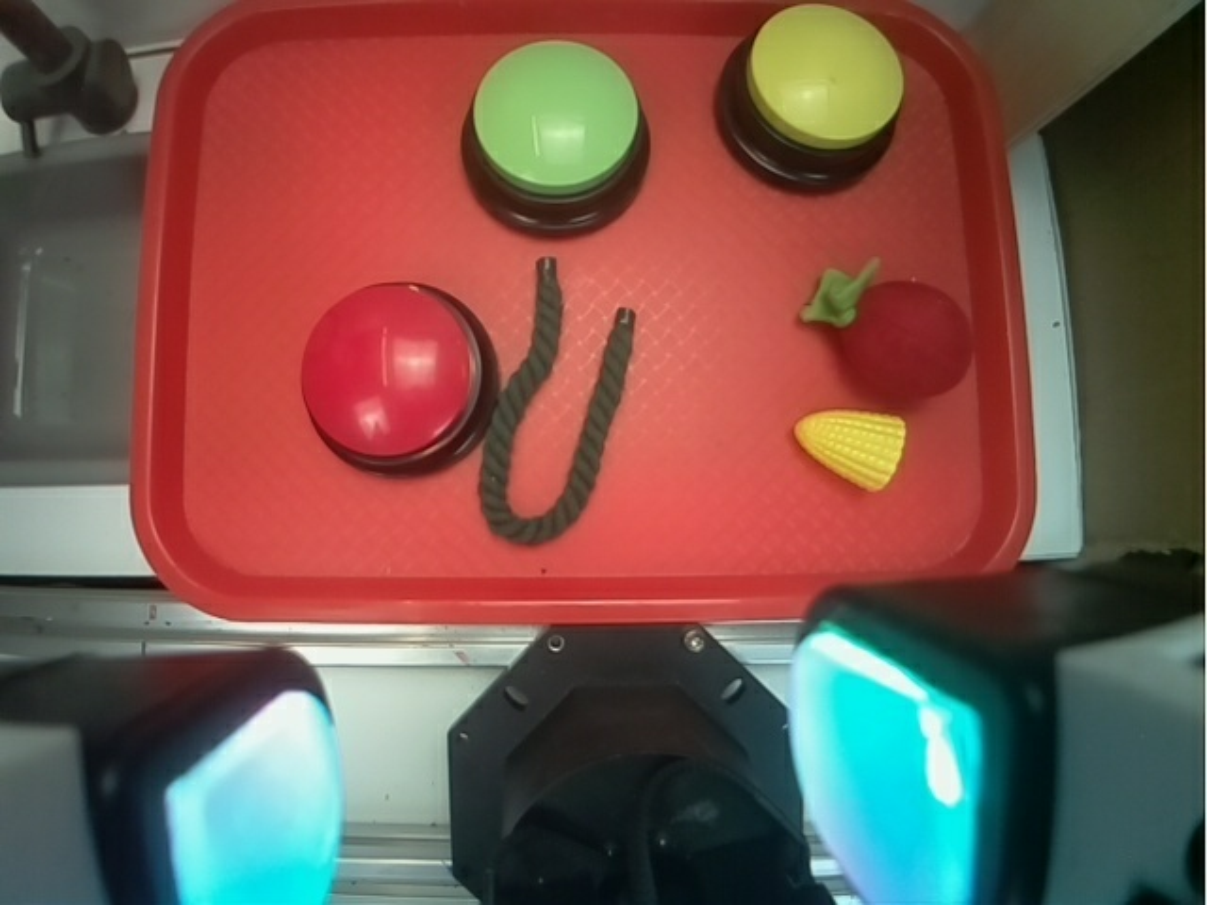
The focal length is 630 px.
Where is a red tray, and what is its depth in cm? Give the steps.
Pixel: (208, 547)
Edges: (138, 312), (1021, 312)
Apparent span = 1021 − 138 = 883 px
Actual span ≈ 40.9 cm
Depth = focal length × actual span / apparent span = 630 × 40.9 / 883 = 29.2 cm
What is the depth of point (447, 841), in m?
0.273
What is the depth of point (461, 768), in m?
0.259
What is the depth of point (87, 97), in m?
0.275
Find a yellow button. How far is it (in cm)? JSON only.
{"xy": [821, 76], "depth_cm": 25.9}
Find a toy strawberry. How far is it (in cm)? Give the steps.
Pixel: (902, 336)
Edges: (815, 296), (964, 370)
Apparent span = √((964 − 815)² + (370 − 296)²) = 166 px
Actual span ≈ 7.2 cm
Depth = focal length × actual span / apparent span = 630 × 7.2 / 166 = 27.3 cm
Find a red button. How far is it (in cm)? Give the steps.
Pixel: (391, 372)
Edges: (300, 378), (493, 378)
Apparent span = 493 − 300 = 193 px
Actual span ≈ 8.0 cm
Depth = focal length × actual span / apparent span = 630 × 8.0 / 193 = 26.1 cm
